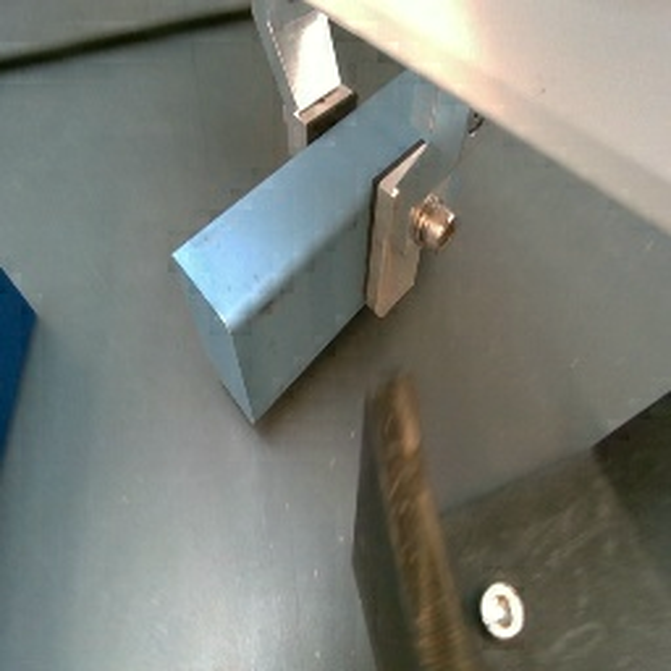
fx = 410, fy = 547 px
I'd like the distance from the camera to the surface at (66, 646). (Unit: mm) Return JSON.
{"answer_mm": 109}
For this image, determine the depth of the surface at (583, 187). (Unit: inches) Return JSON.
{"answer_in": 7.3}
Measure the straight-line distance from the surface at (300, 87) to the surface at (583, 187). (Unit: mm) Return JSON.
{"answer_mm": 135}
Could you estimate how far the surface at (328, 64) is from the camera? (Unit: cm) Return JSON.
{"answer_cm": 13.9}
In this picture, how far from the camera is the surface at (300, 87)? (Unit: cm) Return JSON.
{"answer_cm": 13.5}
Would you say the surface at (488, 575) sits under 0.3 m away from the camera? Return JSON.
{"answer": true}
